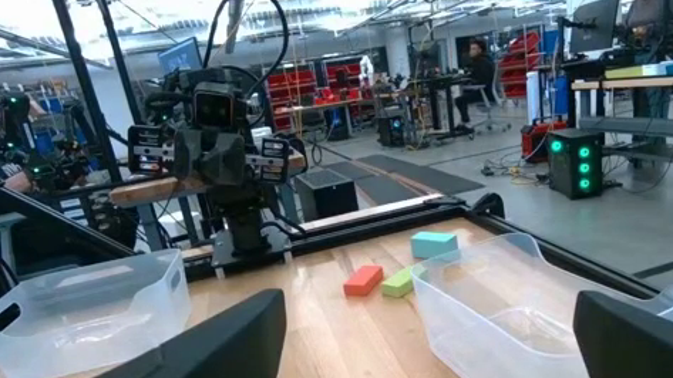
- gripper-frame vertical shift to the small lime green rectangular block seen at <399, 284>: down: 7.6 in
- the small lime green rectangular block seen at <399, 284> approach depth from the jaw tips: 15.6 in
